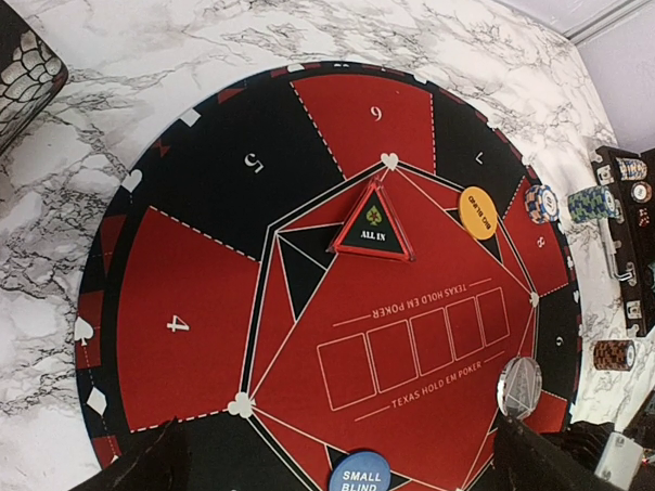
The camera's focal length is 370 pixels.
Let me know the depth of the spot at pixel column 84, row 467. [millimeters] Tell me briefly. About 158 millimeters.
Does the camera see the spot at pixel column 374, row 479 from a shorter distance than the spot at pixel column 193, row 422? Write 1 for yes and 0 for no. 0
Compute the depth of the spot at pixel column 294, row 151 in camera coordinates. [millimeters] Answer in a sentence. That's 252 millimeters.
